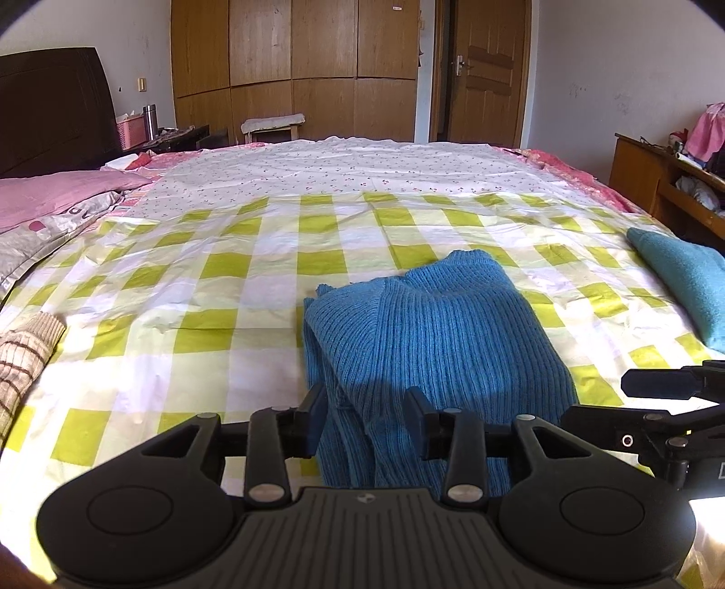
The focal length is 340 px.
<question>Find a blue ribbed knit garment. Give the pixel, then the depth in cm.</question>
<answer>[444, 326], 22 cm</answer>
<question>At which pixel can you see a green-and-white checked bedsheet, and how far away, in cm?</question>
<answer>[227, 317], 29 cm</answer>
